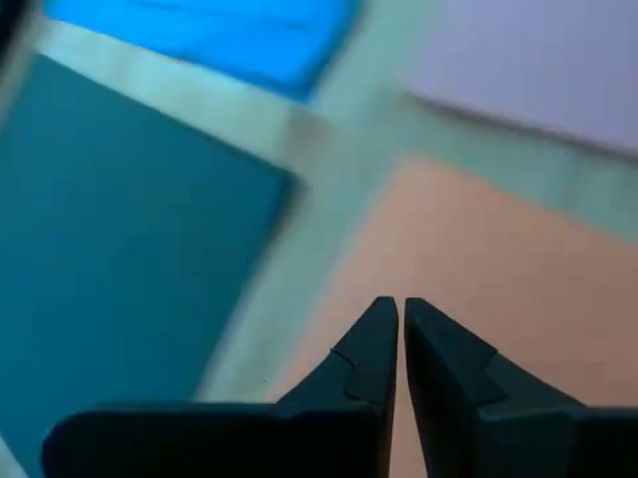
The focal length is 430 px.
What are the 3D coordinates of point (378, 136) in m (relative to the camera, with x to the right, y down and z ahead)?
(0.028, -0.048, 0.200)

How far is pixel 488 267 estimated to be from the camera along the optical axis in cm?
16.5

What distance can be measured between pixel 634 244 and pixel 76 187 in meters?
0.326

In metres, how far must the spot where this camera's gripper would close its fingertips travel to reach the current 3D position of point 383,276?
0.079

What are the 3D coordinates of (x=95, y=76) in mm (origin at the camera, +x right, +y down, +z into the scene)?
(-162, -118, 325)

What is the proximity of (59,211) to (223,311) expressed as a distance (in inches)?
6.64

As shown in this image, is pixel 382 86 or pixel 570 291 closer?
pixel 570 291

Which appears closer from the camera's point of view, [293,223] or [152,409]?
[152,409]

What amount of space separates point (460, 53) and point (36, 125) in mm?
327

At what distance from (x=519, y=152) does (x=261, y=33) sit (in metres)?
0.162

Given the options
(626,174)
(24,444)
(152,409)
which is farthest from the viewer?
(24,444)

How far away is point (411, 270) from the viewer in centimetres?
18.0

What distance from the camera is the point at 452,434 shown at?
0.211ft

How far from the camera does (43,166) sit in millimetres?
336

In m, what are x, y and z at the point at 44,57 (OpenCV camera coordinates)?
(-0.221, -0.147, 0.366)

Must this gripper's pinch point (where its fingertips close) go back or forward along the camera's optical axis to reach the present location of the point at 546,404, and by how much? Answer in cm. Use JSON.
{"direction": "back", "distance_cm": 5.3}

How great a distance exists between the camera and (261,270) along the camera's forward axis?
0.219 meters

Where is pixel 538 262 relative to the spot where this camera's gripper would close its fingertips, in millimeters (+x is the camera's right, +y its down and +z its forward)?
(64, -11, 48)

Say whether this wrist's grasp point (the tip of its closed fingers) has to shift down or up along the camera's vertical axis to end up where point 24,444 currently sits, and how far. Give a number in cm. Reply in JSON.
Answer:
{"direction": "down", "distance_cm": 11.0}

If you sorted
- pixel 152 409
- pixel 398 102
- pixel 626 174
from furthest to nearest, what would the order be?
pixel 398 102
pixel 626 174
pixel 152 409

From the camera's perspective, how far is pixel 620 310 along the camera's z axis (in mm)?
140

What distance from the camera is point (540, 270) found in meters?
0.155

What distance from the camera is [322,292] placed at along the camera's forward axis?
0.199 meters

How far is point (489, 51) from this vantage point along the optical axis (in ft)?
0.590

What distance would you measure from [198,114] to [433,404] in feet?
0.767

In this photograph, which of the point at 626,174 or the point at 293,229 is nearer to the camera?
the point at 626,174

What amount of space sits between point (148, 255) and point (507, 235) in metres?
0.199
